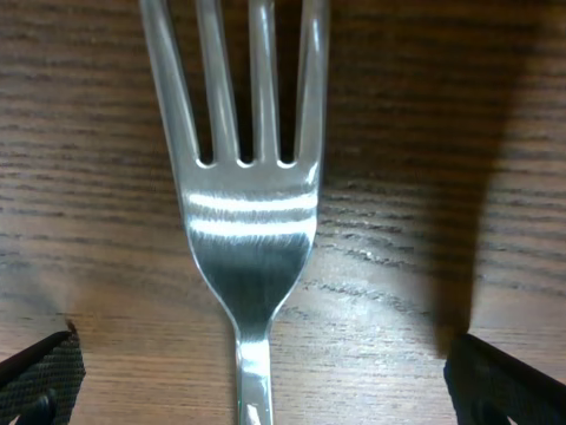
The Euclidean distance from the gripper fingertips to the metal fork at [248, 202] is 4.4 centimetres.
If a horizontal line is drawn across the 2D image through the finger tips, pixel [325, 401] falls below it.
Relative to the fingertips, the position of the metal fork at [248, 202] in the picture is higher.
